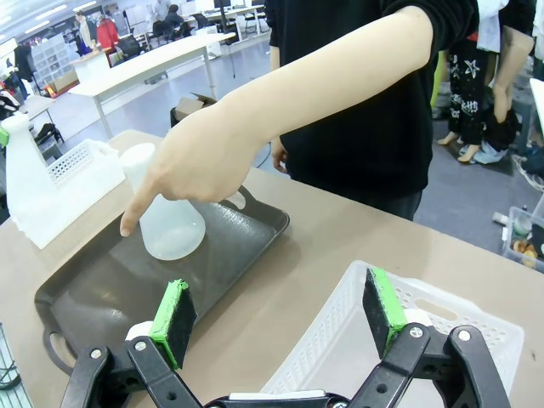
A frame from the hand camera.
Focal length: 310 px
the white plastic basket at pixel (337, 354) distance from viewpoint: 32.7 cm
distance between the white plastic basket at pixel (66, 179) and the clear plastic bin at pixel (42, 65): 623.5 cm
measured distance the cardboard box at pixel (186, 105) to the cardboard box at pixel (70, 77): 464.4 cm
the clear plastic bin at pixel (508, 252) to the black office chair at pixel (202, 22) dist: 459.5 cm
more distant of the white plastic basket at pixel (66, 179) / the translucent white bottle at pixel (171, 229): The white plastic basket
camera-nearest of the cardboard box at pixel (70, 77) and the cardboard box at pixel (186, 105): The cardboard box at pixel (186, 105)
